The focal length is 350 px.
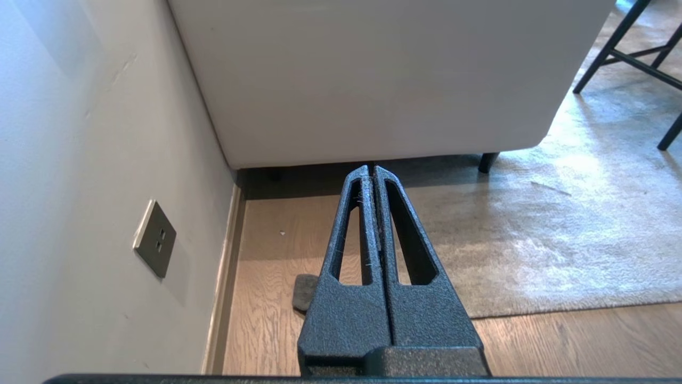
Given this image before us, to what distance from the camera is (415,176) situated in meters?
1.071

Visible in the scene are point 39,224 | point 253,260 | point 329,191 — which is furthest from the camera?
point 329,191

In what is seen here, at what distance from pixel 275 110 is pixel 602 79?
142.9 centimetres

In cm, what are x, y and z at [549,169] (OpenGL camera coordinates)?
(65.4, 9.4, -109.1)

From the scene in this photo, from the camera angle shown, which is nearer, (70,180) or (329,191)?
(70,180)

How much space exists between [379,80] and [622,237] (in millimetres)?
774

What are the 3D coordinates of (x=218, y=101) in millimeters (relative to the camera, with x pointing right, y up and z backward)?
(-268, 212, -750)

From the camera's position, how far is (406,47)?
2.287 feet

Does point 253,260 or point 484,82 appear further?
point 253,260

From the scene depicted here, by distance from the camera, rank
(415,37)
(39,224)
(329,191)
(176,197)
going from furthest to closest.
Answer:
(329,191) → (415,37) → (176,197) → (39,224)

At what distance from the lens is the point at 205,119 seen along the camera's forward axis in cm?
76.2

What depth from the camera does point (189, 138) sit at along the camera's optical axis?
26.39 inches

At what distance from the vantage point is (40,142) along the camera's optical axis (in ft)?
1.024

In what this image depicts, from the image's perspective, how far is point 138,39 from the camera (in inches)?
19.53

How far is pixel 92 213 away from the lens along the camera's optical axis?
378 mm

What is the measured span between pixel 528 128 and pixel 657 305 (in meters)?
0.503

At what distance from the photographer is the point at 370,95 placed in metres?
0.773

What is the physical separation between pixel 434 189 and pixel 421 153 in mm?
162

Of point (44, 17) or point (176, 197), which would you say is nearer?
point (44, 17)

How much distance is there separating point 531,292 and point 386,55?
638mm

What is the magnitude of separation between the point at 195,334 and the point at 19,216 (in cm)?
43.3

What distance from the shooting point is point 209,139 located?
2.583 feet

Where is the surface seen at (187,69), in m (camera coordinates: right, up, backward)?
(-0.302, 0.254, -0.674)
